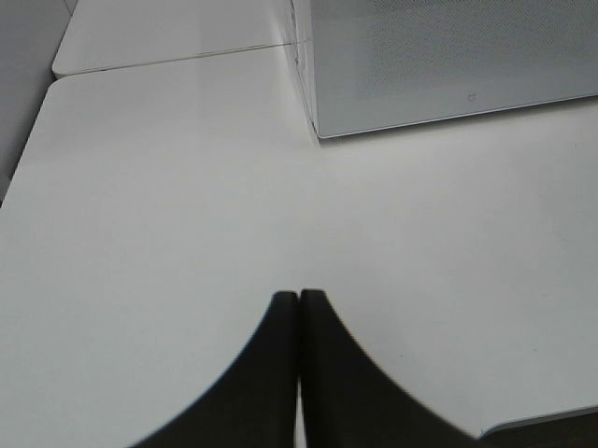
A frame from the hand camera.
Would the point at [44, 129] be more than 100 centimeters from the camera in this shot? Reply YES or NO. NO
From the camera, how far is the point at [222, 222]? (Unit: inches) Somewhere near 19.0 inches.
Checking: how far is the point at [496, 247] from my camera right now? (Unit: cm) The camera is 42.7 centimeters from the point at [496, 247].
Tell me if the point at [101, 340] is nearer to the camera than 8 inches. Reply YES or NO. NO
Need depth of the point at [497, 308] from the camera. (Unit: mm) The point at [497, 308] sits about 388 millimeters away.
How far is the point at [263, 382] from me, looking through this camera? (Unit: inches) It's about 3.0 inches away.
